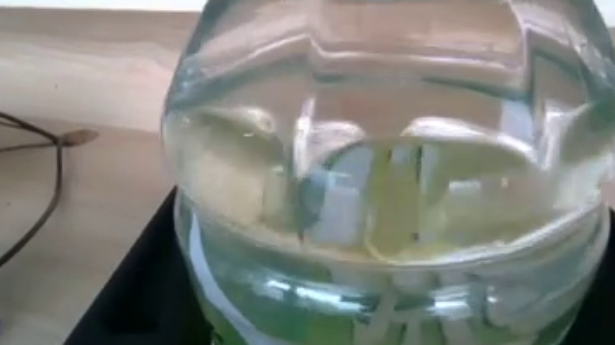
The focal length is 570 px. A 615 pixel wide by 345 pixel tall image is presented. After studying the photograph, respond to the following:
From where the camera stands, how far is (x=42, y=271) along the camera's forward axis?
42.4 cm

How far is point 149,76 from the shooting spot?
615mm

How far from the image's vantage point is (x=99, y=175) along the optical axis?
0.57 m

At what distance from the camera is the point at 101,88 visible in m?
0.65

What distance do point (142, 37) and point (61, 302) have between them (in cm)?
30.8

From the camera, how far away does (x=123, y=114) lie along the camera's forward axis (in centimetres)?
65.1

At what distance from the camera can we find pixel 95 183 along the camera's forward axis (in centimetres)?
55.1

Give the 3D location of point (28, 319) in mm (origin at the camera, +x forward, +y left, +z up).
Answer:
(376, 182, -97)

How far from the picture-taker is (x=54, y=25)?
0.63m

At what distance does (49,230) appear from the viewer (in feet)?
1.56

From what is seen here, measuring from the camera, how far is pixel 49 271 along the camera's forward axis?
423 millimetres

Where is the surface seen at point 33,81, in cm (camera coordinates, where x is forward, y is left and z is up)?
(68.6, 32.3, 10.7)

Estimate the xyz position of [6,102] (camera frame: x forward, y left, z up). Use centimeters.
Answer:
(72.0, 37.3, 8.7)
